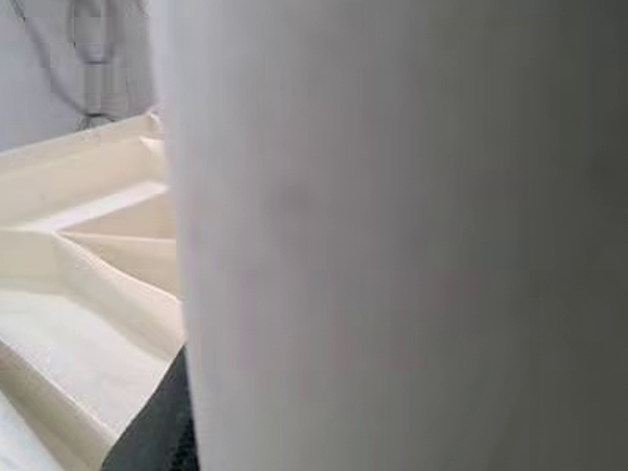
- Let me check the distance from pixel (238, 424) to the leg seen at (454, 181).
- around 0.031 m
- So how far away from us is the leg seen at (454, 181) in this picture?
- around 0.045 m
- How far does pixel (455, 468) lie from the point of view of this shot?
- around 0.055 m
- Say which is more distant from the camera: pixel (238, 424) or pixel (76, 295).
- pixel (76, 295)
